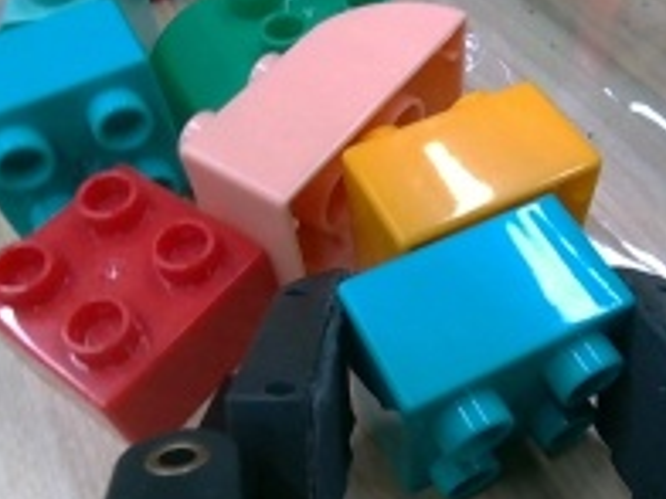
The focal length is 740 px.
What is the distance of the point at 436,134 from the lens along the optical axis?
10.4 cm

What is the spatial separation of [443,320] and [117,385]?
0.05 meters

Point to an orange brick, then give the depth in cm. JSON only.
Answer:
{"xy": [467, 174], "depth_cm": 9.9}

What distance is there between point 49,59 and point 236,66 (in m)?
0.03

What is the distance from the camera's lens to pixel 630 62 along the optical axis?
0.15 metres

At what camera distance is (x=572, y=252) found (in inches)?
3.11

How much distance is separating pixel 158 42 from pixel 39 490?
86 millimetres

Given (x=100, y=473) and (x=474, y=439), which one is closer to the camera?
(x=474, y=439)

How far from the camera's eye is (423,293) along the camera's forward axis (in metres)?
0.08

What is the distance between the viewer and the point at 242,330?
10.6 cm

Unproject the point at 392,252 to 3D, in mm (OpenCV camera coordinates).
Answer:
(8, 1, 99)

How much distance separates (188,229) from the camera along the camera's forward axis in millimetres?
111

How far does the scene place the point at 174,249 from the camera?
11.2cm

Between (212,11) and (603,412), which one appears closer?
(603,412)

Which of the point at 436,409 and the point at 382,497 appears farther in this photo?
the point at 382,497

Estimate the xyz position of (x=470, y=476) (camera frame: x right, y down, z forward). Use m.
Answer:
(0.017, 0.028, 0.088)

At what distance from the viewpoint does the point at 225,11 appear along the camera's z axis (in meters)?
0.14

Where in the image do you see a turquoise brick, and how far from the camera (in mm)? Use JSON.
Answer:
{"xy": [484, 313], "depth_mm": 76}
